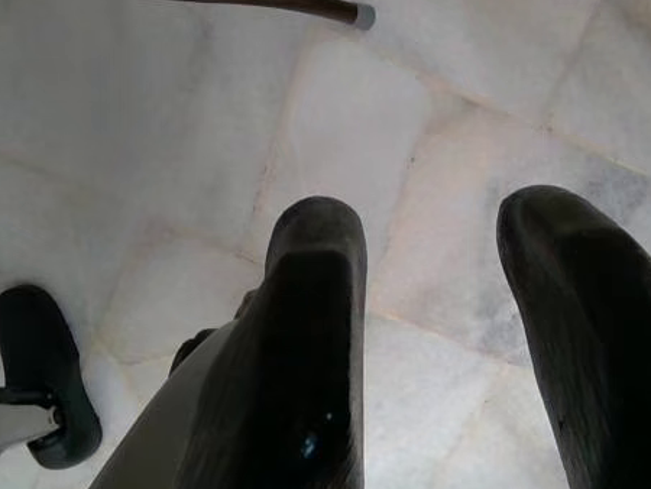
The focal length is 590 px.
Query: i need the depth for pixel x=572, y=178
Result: The z-distance from the camera to pixel x=572, y=178 is 616 millimeters.
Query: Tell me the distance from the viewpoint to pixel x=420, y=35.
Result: The camera sees pixel x=420, y=35 at a depth of 613 millimeters.
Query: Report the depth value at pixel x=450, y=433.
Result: From the lens, pixel x=450, y=433 is about 646 millimeters away.
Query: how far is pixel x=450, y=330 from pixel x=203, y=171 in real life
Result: Taking depth into account, pixel x=203, y=171 and pixel x=450, y=330 are 318 millimeters apart.
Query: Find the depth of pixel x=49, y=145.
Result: Seen from the camera, pixel x=49, y=145 lies at a depth of 642 millimeters.
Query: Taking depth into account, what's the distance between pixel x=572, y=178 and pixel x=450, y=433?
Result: The distance separating pixel x=572, y=178 and pixel x=450, y=433 is roughly 307 millimeters.
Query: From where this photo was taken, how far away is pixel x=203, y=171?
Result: Looking through the camera, pixel x=203, y=171 is about 635 millimeters away.
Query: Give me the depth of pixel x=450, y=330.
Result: Measured from the camera, pixel x=450, y=330 is 639 millimeters away.
